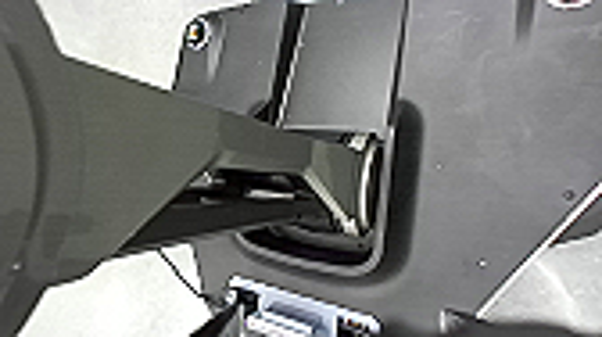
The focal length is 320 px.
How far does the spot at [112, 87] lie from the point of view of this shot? 4.5 inches.
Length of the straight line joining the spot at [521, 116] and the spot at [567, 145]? 2.0 inches.
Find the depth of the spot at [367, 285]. 15.3 inches.
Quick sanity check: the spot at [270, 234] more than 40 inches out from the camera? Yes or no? No.
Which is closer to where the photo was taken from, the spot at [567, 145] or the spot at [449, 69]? The spot at [567, 145].
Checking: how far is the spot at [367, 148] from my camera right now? 13.7 inches.
